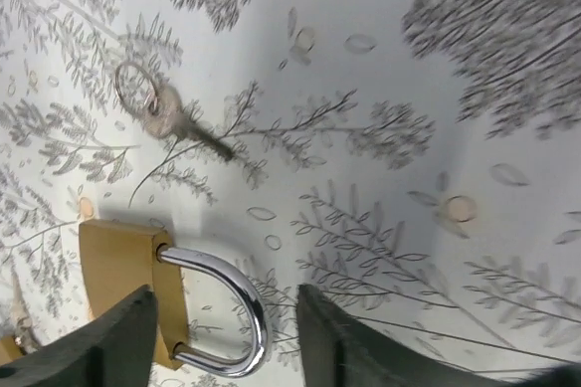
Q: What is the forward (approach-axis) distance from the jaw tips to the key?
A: 2.4 inches
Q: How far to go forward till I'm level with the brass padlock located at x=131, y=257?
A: 1.2 inches
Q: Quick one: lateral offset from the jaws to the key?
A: left: 0.9 inches
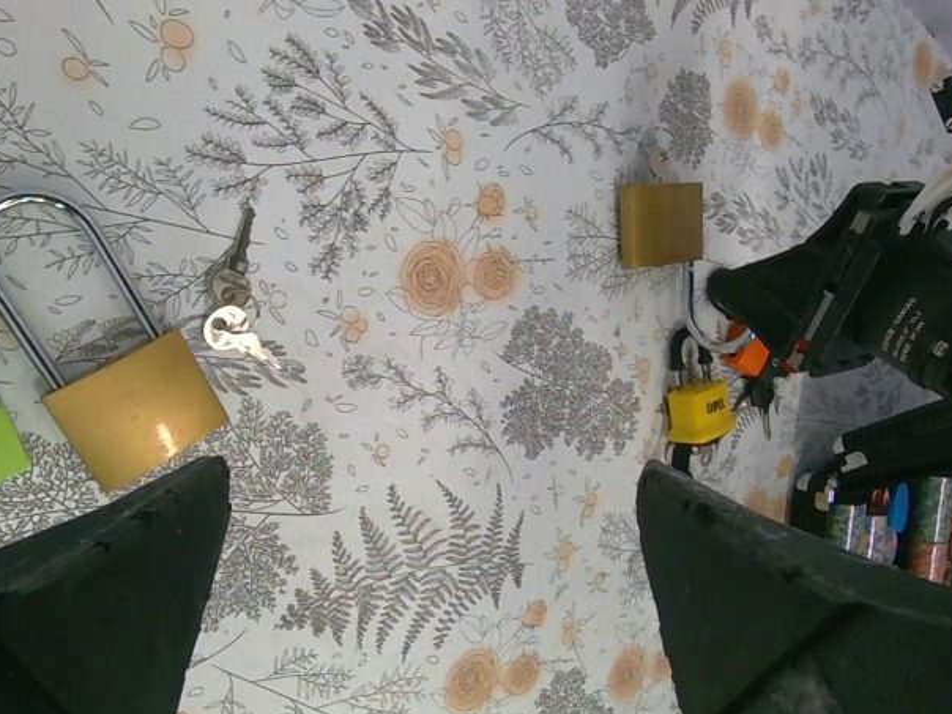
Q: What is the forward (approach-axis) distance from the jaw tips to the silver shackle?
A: 5.1 inches
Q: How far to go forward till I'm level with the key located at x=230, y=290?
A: 5.4 inches
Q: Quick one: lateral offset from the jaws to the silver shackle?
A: left: 5.9 inches
